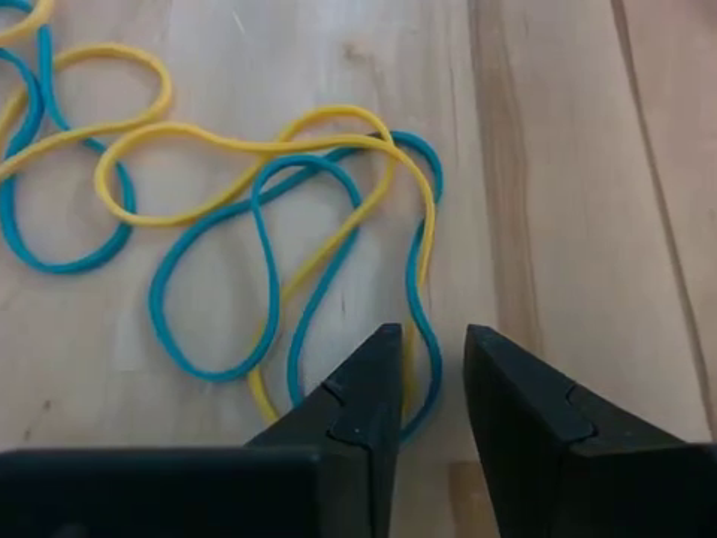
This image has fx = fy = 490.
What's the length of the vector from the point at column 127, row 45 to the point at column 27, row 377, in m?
0.09 m
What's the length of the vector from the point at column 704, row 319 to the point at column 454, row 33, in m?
0.10 m
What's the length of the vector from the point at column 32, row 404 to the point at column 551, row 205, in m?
0.13 m
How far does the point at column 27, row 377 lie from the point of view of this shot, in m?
0.11 m
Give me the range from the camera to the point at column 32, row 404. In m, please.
0.11 m
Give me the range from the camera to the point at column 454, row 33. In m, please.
0.14 m
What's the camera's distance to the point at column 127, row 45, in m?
0.14 m
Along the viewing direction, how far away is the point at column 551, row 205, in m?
0.12 m
